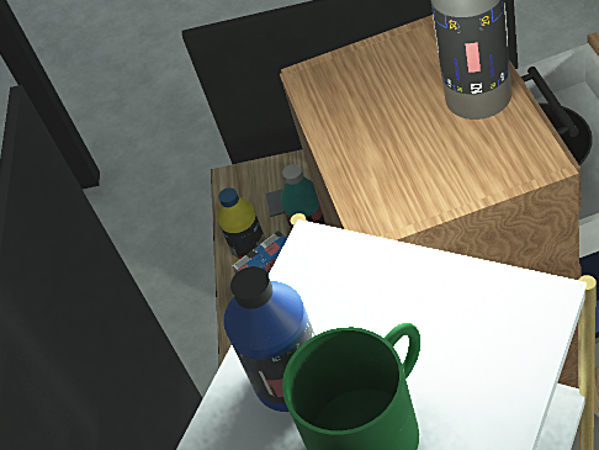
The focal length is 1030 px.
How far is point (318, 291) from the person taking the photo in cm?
93.0

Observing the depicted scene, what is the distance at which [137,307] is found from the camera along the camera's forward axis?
82.57 inches

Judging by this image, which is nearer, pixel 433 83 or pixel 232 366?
pixel 232 366

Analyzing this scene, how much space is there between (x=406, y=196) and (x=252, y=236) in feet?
1.908

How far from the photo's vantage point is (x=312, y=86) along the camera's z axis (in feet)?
4.128

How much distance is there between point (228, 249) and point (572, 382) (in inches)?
24.37

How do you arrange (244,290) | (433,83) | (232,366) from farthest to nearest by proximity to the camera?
(433,83), (232,366), (244,290)

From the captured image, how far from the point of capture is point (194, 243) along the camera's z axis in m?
2.968

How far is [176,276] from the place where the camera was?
2.905 meters

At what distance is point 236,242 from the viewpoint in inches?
65.62

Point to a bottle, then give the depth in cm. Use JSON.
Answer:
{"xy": [265, 331], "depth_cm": 78.0}

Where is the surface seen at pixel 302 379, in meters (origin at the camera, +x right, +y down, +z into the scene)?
(0.002, 0.120, 0.800)

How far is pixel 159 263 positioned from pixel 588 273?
171.5cm

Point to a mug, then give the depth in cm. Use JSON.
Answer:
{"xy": [354, 395], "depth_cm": 85.1}

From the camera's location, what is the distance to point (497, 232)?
1122mm

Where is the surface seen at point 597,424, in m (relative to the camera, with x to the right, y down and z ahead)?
(0.400, 0.268, 1.380)

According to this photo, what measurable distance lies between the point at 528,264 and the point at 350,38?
887mm

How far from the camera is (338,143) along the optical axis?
3.902 feet
